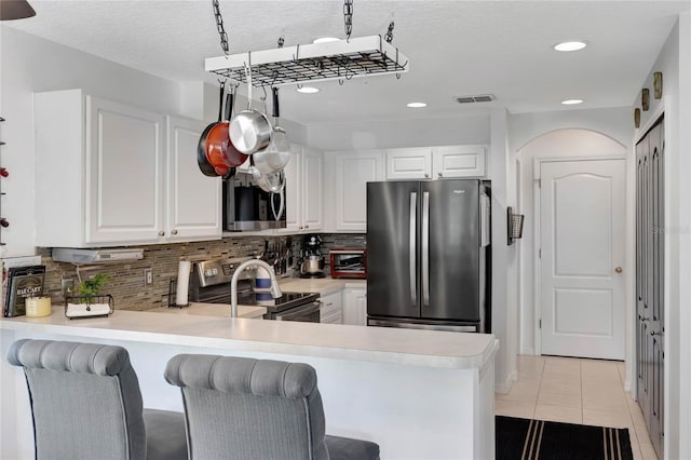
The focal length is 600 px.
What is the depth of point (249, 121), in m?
2.197
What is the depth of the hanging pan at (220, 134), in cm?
236.1
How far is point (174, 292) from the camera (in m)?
3.967
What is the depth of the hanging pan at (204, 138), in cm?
238.9
